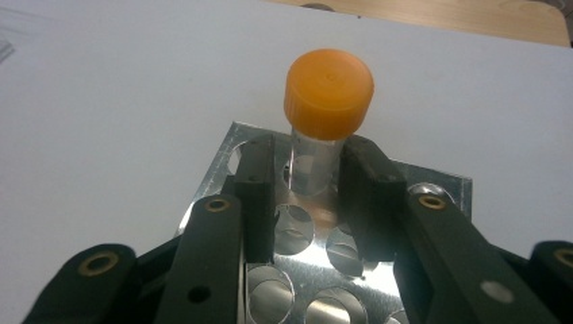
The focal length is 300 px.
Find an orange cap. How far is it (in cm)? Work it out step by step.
Position in the image: (329, 78)
Opposite edges: (287, 84), (368, 104)
Span in pixels = √((368 − 287)² + (104 − 84)²) = 83 px
Real span ≈ 1.9 cm
Distance = focal length × real span ÷ span in pixels = 300 × 1.9 ÷ 83 = 6.9 cm
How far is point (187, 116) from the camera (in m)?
0.227
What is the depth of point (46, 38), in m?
0.281
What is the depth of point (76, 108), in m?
0.235
